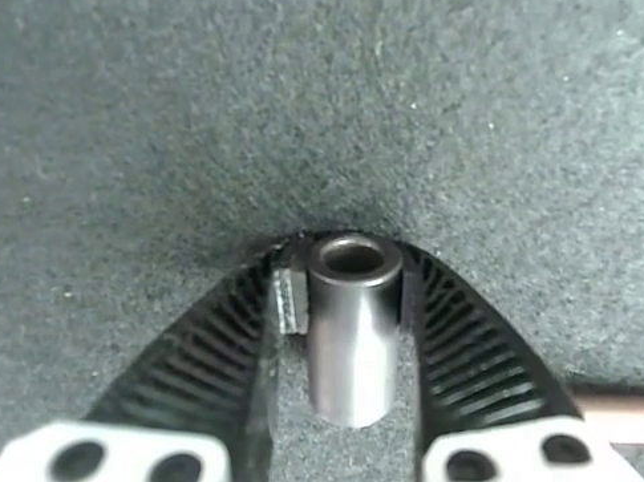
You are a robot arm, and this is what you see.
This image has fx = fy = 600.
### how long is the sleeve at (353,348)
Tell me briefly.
Estimated 4.1 cm.

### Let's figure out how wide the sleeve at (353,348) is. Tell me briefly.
About 1.8 cm.

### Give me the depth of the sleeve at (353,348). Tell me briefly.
The depth is 11.8 cm.

